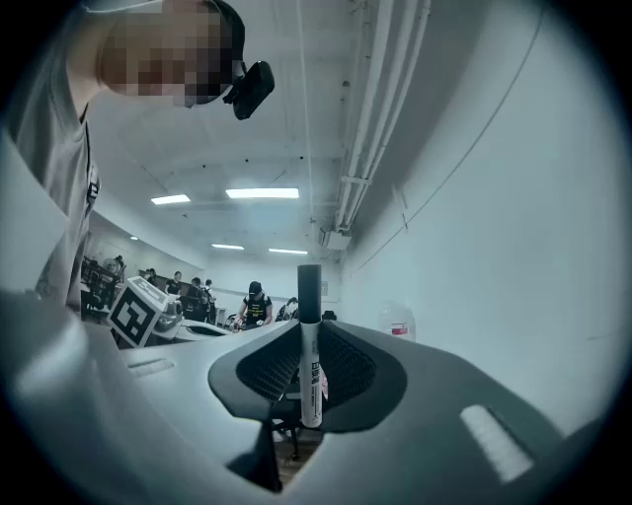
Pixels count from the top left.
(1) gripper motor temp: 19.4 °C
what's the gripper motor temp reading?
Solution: The gripper motor temp reads 19.4 °C.
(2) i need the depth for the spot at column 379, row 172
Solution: The spot at column 379, row 172 lies at roughly 2.1 metres from the camera.
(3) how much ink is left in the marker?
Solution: can't tell from a photo
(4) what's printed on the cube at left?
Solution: black-and-white square tag pattern
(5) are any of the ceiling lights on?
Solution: yes, several are lit
